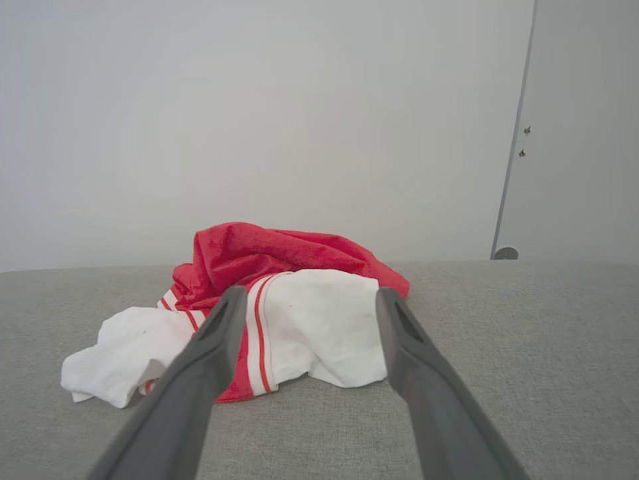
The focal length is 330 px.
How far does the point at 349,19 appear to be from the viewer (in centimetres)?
46.8

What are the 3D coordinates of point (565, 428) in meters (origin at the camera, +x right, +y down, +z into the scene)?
(0.155, 0.118, 0.208)

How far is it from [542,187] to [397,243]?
26.0 centimetres

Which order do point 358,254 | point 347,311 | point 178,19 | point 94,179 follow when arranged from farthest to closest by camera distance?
1. point 94,179
2. point 178,19
3. point 358,254
4. point 347,311

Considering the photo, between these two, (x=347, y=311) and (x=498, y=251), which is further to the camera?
(x=498, y=251)

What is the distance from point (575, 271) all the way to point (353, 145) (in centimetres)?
34.7

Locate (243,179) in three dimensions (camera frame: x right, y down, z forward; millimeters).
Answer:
(-137, -107, 589)

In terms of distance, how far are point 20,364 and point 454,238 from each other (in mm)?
624

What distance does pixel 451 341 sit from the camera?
28.0cm

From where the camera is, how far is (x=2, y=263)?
2.309 ft

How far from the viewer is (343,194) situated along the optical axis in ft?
1.931

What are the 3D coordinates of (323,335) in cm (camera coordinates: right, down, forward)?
(0.2, 7.0, 24.1)

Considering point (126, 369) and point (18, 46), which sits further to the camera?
point (18, 46)

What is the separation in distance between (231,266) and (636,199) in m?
0.683

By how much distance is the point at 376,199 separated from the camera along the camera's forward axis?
0.589m

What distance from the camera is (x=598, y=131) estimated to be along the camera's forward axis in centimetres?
52.1

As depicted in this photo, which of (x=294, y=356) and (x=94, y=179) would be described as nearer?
(x=294, y=356)

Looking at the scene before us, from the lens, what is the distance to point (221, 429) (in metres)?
0.221

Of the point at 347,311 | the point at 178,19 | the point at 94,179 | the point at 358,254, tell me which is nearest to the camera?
the point at 347,311

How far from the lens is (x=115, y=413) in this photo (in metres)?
0.235

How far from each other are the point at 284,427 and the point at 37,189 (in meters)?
0.705

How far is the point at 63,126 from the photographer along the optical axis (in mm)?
560

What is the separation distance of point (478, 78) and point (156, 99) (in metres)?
0.507
